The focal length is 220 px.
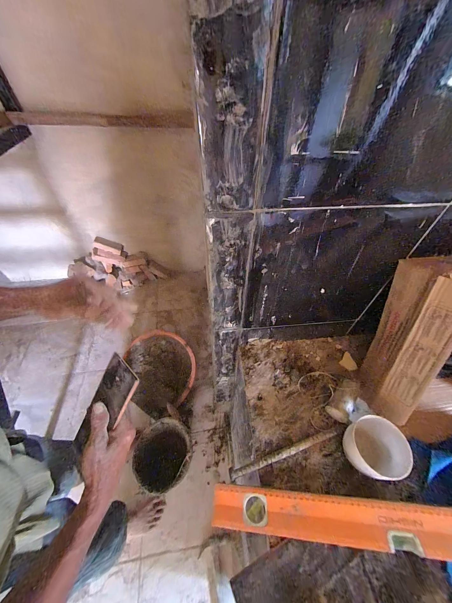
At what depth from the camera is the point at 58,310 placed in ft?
1.004

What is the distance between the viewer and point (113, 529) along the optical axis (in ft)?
1.817

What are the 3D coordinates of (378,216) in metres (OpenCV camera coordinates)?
(0.238, -0.133, 0.341)

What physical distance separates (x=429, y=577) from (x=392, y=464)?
15.0 centimetres

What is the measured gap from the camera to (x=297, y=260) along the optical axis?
38.4 cm

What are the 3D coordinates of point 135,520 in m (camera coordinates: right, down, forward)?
(-0.371, 0.895, 0.893)

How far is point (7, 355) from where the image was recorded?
4.585 ft

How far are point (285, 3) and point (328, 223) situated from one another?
0.744 ft

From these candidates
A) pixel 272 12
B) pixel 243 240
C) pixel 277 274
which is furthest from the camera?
pixel 277 274

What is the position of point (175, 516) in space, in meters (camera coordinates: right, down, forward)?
(-0.214, 0.915, 0.927)

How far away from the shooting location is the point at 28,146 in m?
1.074

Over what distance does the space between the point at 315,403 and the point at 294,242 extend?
0.377 meters

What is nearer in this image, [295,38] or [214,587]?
[295,38]

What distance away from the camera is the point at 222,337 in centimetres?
55.9

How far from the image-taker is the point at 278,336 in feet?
1.876

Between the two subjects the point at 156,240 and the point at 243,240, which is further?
the point at 156,240

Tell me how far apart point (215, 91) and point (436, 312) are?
1.418 ft

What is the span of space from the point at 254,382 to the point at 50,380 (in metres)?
1.405

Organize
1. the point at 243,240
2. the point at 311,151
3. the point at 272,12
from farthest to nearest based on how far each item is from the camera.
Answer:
1. the point at 243,240
2. the point at 311,151
3. the point at 272,12

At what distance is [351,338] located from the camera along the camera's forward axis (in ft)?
2.016

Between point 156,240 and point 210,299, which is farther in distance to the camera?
point 156,240

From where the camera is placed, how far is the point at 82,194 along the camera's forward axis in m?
1.312

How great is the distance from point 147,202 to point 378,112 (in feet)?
4.595
